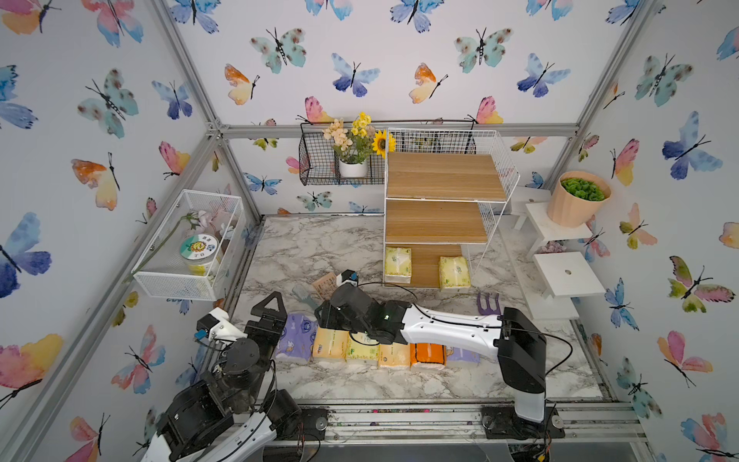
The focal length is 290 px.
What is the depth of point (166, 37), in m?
0.736
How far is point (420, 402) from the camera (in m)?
0.804
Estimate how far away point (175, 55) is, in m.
0.768
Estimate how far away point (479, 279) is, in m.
1.041
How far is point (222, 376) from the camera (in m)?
0.413
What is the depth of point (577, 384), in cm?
81.8
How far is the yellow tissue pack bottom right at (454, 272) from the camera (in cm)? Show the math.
Endpoints: (438, 272), (470, 272)
True size ≈ 10.6 cm
Size in the image = 470 - 438 = 32 px
Distance from the camera = focal length × true size / size in the image = 290 × 10.6 / 32 = 96.1 cm
